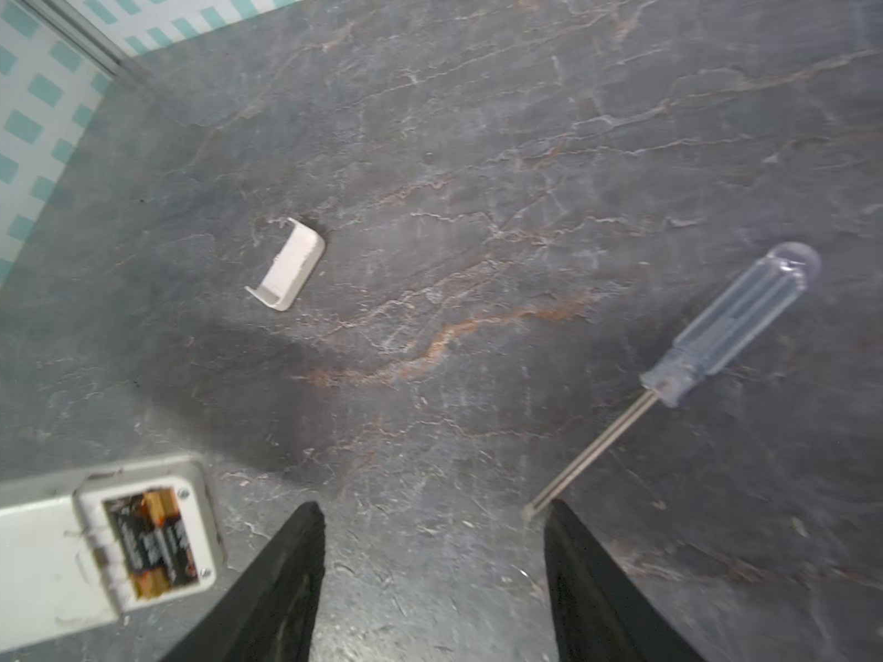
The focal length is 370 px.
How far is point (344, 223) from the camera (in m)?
0.253
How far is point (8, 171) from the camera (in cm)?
50.2
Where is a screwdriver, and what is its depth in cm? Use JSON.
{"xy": [782, 272], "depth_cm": 14.8}
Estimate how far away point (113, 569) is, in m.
0.132
